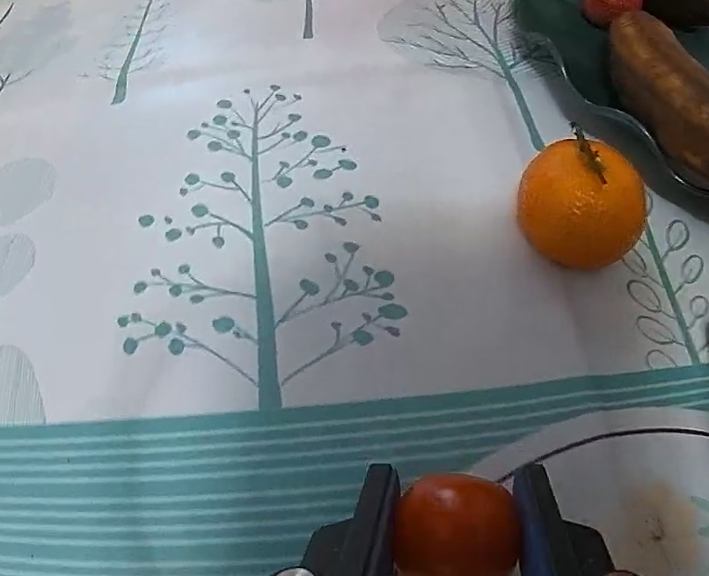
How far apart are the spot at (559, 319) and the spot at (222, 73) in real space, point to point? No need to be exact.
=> Looks like 16 cm.
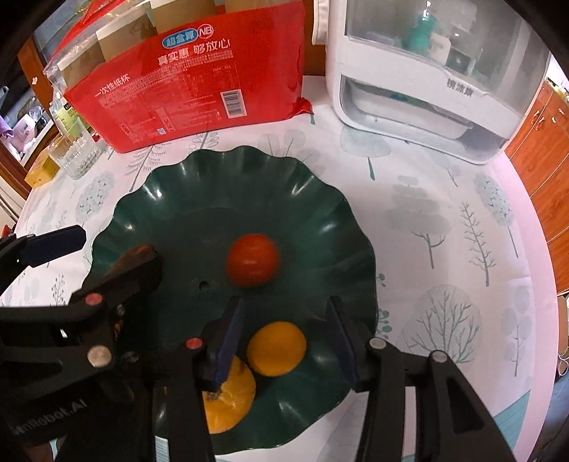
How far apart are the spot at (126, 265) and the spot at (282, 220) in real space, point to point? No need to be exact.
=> Looks like 13 cm.
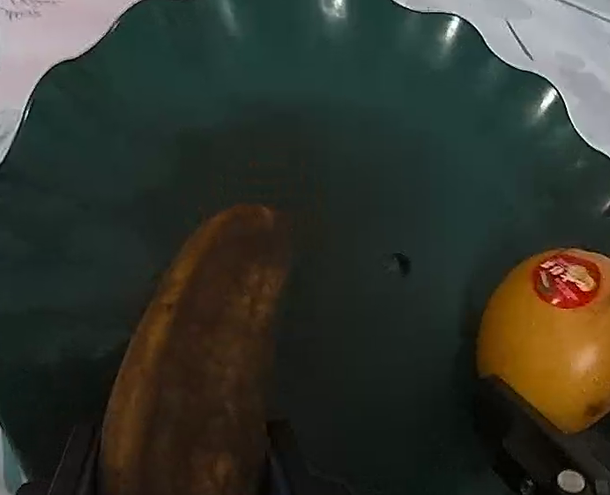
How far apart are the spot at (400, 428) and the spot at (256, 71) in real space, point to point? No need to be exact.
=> Looks like 13 cm.
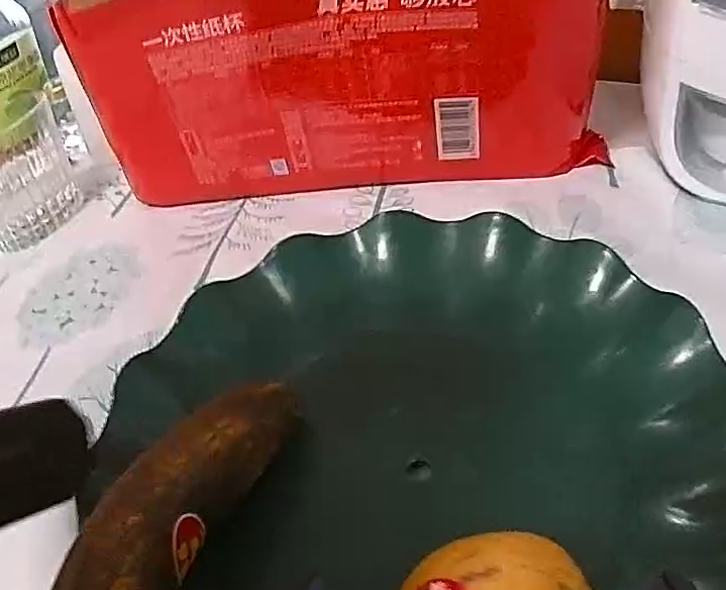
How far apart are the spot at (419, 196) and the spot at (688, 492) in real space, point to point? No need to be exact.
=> Looks like 22 cm.
